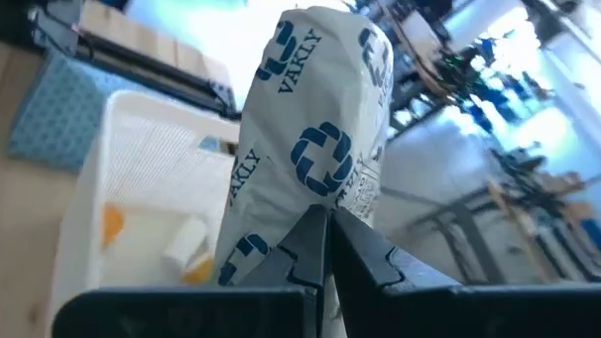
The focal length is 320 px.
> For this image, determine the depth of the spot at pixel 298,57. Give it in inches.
In camera coordinates, the spot at pixel 298,57 has a depth of 4.4 in.
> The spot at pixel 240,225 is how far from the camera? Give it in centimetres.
The estimated depth of the spot at pixel 240,225 from the camera is 11.5 cm.
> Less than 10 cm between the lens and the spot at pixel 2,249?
no
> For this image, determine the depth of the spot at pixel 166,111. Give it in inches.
The spot at pixel 166,111 has a depth from the camera of 12.5 in.
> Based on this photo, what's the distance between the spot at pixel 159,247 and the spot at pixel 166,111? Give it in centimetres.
The distance of the spot at pixel 159,247 from the spot at pixel 166,111 is about 20.9 cm.
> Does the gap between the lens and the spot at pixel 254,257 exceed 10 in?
no
